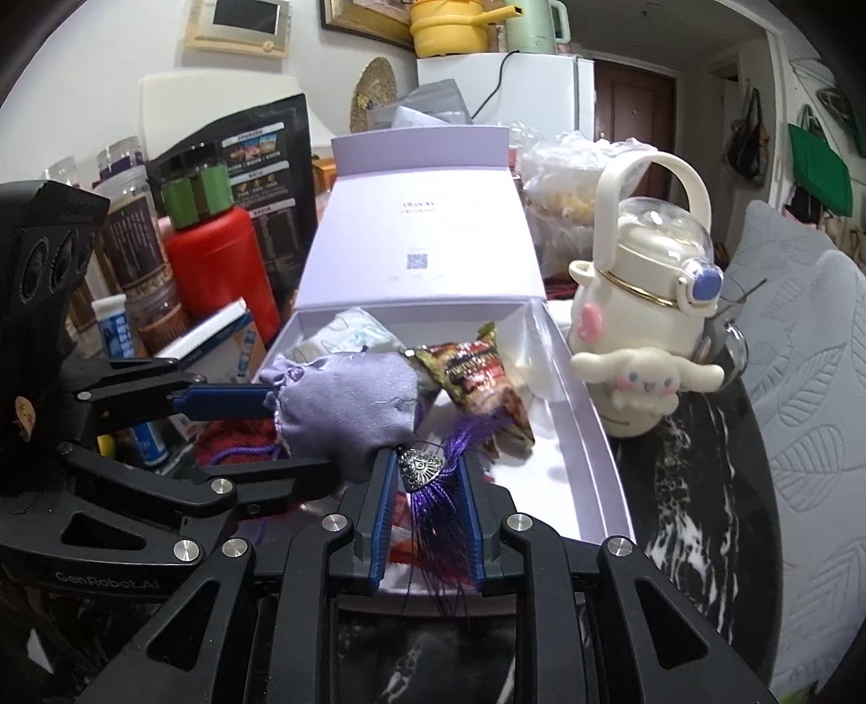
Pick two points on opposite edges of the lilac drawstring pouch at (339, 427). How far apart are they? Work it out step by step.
Actual size: about 4.6 cm
Edges: (338, 352), (341, 471)
Size in the image = sqrt((341 - 338)^2 + (471 - 352)^2) = 119 px
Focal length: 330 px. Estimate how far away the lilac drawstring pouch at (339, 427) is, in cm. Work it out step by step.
Distance = focal length * actual size / size in the image = 330 * 4.6 / 119 = 12.8 cm
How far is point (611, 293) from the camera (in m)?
0.168
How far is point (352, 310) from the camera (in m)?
0.272
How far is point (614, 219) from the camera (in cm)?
14.6
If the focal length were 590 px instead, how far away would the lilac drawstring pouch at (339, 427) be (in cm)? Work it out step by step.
Distance = focal length * actual size / size in the image = 590 * 4.6 / 119 = 22.8 cm
